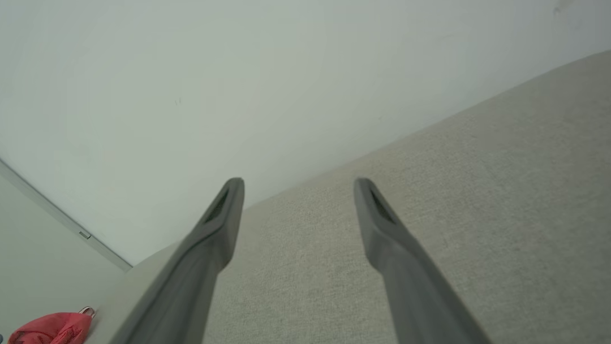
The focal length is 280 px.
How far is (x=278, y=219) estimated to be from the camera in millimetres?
440

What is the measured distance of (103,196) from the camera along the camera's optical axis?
834 mm

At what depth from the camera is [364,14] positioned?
1.680ft

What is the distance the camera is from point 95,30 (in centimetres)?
57.8

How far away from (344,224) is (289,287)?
0.10m

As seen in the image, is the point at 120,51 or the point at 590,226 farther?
the point at 120,51

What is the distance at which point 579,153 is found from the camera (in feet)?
0.81

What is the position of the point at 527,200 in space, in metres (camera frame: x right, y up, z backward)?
(0.190, -0.024, -0.237)

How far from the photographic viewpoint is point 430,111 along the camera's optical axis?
591 millimetres

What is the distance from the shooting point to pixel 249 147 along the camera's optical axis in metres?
0.68

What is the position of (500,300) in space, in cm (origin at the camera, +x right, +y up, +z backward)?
(13.5, -8.9, -19.1)

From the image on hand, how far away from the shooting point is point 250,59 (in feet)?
1.89

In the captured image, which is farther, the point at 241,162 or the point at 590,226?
the point at 241,162

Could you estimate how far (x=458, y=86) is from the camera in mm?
559

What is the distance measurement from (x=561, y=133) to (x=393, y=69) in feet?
1.11

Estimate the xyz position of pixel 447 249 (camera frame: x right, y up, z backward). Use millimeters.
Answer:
(122, -67, -240)

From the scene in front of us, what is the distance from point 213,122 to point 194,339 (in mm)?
647

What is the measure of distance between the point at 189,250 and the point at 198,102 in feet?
2.08

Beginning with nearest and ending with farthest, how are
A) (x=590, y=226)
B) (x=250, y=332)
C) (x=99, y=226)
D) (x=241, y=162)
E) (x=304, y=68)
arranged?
(x=590, y=226) < (x=250, y=332) < (x=304, y=68) < (x=241, y=162) < (x=99, y=226)

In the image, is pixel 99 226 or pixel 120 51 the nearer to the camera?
pixel 120 51

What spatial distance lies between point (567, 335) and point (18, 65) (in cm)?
107.4

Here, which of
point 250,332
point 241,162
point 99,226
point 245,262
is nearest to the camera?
point 250,332

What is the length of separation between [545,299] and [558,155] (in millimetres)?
148
